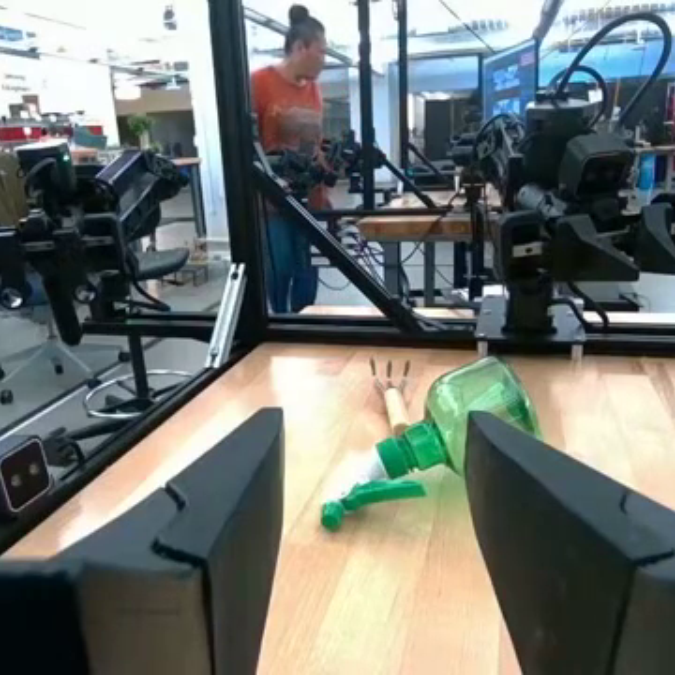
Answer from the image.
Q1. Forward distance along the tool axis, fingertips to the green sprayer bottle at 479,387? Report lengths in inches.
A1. approximately 12.3 inches

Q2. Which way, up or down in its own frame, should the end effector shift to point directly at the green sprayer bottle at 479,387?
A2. down

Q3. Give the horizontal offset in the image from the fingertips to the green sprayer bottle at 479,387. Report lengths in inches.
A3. 4.1 inches right

